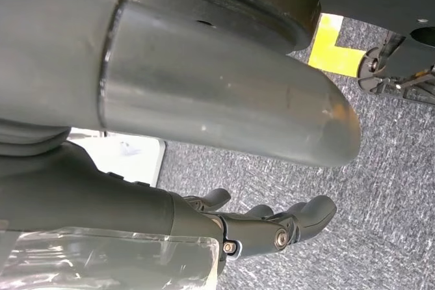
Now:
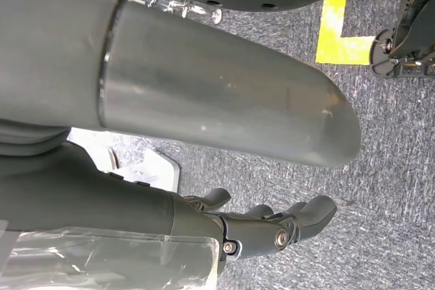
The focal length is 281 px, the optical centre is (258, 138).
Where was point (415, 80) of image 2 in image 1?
[395, 100]
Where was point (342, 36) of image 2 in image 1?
[336, 45]
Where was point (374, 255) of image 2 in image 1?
[333, 254]
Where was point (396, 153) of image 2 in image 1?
[367, 165]
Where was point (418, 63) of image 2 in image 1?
[398, 86]
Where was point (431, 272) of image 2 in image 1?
[379, 276]
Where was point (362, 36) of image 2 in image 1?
[354, 49]
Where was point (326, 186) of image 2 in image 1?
[300, 185]
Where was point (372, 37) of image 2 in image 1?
[363, 52]
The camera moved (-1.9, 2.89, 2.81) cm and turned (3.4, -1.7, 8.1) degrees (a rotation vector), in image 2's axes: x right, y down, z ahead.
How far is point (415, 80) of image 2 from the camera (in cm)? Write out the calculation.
Match in image 1: (395, 100)
Lens distortion: small
With the camera's turn undone = (395, 100) rotated by (-3.4, 1.7, -8.1) degrees = (399, 97)
Disparity in y = 97 - 80 = 17 px
Pixels from centre = 97 - 138 = -41 px
Depth = (focal length × move down - pixels from centre × move ahead) / disparity = (281 × 2.89 - (-41) × 2.81) / 17 = (812.09 - (-115.21)) / 17 = 927.3 / 17 = 54.5 cm
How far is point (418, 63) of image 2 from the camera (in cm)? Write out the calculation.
Match in image 1: (398, 86)
Lens distortion: small
With the camera's turn undone = (398, 86) rotated by (-3.4, 1.7, -8.1) degrees = (399, 83)
Disparity in y = 83 - 63 = 20 px
Pixels from centre = 83 - 138 = -55 px
Depth = (focal length × move down - pixels from centre × move ahead) / disparity = (281 × 2.89 - (-55) × 2.81) / 20 = (812.09 - (-154.55)) / 20 = 966.64 / 20 = 48.3 cm
